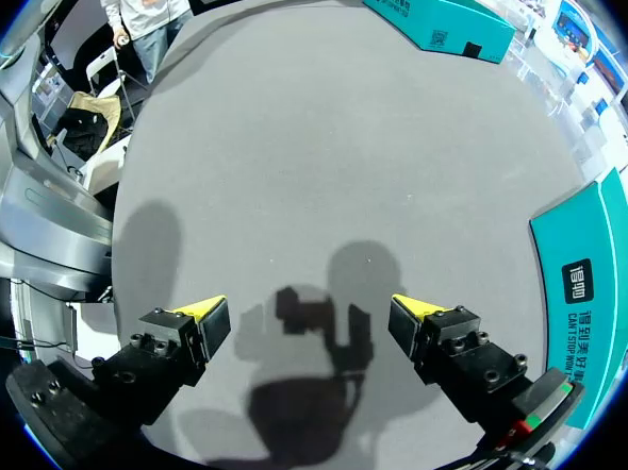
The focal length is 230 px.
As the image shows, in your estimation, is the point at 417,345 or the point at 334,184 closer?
the point at 417,345

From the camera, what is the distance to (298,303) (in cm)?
21.6

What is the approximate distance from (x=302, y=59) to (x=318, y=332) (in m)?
0.424

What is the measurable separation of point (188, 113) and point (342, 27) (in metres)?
0.395

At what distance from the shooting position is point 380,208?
236mm

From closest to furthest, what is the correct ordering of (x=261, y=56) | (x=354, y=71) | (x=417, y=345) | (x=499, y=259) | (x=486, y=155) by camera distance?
1. (x=417, y=345)
2. (x=499, y=259)
3. (x=486, y=155)
4. (x=354, y=71)
5. (x=261, y=56)

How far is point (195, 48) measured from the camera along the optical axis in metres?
0.368

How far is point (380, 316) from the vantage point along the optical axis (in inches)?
8.20

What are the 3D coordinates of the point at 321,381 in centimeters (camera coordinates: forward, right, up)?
(19.4, 0.9, -14.8)

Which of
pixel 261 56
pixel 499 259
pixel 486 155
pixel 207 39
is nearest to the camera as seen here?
pixel 499 259

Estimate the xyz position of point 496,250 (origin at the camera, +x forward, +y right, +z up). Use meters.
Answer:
(0.214, 0.228, -0.024)

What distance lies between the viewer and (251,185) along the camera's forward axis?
0.251 meters

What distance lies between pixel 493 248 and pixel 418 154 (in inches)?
6.08

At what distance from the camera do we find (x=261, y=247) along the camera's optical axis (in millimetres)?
232

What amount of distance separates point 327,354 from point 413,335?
0.146 meters

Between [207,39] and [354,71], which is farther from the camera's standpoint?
[207,39]

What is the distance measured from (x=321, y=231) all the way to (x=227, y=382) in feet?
0.652

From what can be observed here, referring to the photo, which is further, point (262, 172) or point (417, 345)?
point (262, 172)

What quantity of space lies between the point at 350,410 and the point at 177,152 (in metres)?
0.400

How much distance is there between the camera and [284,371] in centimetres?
19.8

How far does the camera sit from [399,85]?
0.286 m

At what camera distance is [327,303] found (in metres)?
0.215

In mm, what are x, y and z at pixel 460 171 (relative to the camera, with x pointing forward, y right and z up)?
(243, 193, 79)
